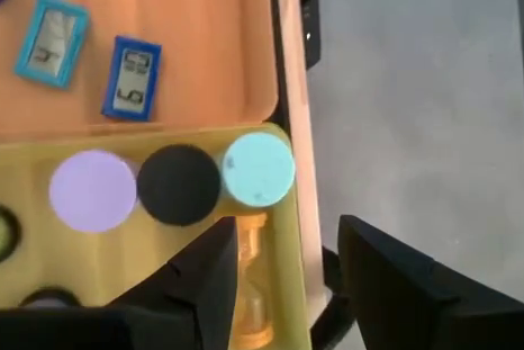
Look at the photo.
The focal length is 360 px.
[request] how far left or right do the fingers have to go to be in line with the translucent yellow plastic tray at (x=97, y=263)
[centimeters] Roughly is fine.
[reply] 14 to the left
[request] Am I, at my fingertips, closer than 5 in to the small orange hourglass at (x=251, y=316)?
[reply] No.
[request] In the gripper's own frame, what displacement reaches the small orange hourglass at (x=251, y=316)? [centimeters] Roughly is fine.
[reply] 2 to the left / 14 down / 12 forward
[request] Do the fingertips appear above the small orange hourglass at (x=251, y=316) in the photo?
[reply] Yes.
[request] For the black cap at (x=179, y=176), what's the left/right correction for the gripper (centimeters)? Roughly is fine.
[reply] 6 to the left
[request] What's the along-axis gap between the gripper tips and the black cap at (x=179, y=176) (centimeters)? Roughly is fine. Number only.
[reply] 9
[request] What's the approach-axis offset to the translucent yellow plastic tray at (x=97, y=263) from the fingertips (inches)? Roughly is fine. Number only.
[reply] 6
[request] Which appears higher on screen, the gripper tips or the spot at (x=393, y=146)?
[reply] The spot at (x=393, y=146).
